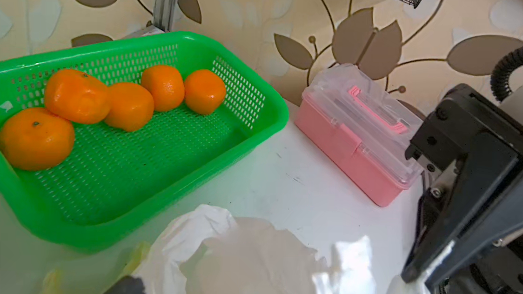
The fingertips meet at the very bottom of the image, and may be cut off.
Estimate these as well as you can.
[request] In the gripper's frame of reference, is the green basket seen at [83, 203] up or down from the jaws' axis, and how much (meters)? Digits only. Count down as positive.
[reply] 0.18
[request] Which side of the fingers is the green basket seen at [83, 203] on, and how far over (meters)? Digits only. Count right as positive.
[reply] -0.27
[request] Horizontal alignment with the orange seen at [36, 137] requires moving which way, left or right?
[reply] left
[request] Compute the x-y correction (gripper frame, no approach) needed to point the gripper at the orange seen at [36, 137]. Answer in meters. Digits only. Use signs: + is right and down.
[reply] (-0.31, 0.10)
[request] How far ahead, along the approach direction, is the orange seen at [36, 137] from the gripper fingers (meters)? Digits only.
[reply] 0.26
